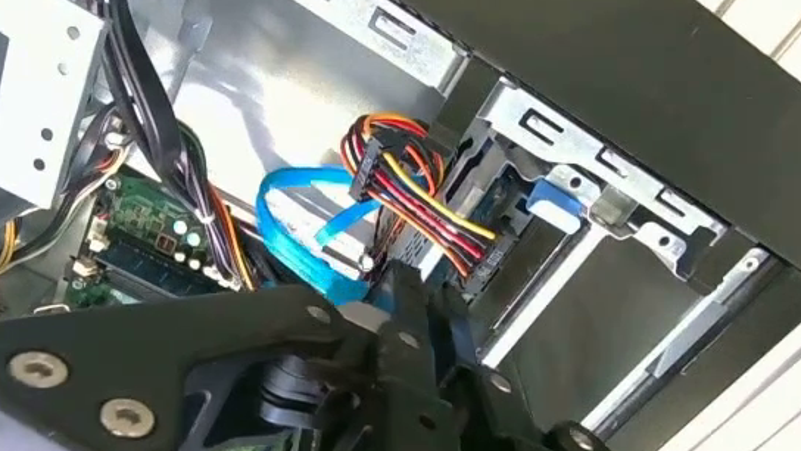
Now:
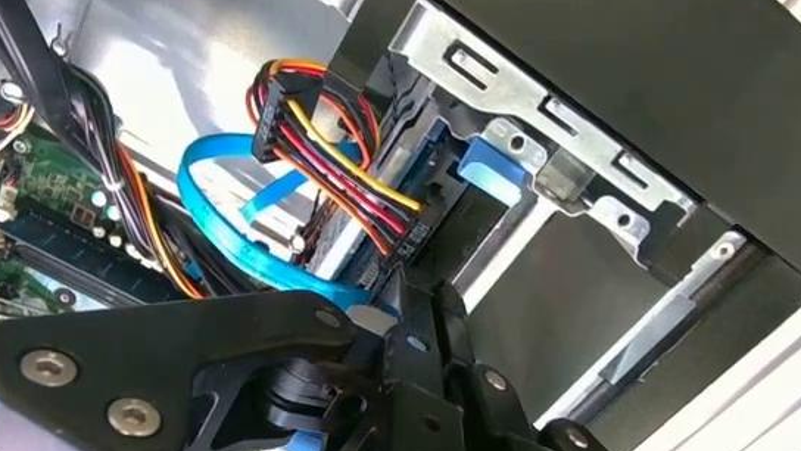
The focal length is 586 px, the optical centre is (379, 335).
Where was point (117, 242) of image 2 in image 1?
[195, 265]
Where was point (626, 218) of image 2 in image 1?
[666, 240]
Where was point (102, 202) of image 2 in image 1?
[182, 230]
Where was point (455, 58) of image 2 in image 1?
[529, 122]
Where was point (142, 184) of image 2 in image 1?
[228, 217]
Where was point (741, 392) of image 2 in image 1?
[767, 383]
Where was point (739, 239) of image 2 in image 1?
[762, 254]
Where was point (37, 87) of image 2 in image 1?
[160, 143]
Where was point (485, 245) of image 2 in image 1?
[546, 265]
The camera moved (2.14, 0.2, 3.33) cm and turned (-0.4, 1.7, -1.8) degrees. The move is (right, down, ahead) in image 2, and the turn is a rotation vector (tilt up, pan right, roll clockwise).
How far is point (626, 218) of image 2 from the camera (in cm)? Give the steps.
Same point in image 1: (666, 240)
Lens distortion: small
With the camera's turn undone = (666, 240) rotated by (0.4, -1.7, 1.8) degrees = (648, 246)
Shift in y = 246 - 218 = 28 px
Pixels from centre = 246 - 335 = -89 px
Depth = (focal length × move down - pixels from centre × move ahead) / shift = (586 × 0.2 - (-89) × 3.33) / 28 = (117.2 - (-296.37)) / 28 = 413.57 / 28 = 14.8 cm
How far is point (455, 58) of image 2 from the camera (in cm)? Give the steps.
Same point in image 1: (529, 122)
Lens distortion: small
With the camera's turn undone = (529, 122) rotated by (0.4, -1.7, 1.8) degrees = (518, 123)
Shift in y = 123 - 58 = 65 px
Pixels from centre = 123 - 335 = -212 px
Depth = (focal length × move down - pixels from centre × move ahead) / shift = (586 × 0.2 - (-212) × 3.33) / 65 = (117.2 - (-705.96)) / 65 = 823.16 / 65 = 12.7 cm
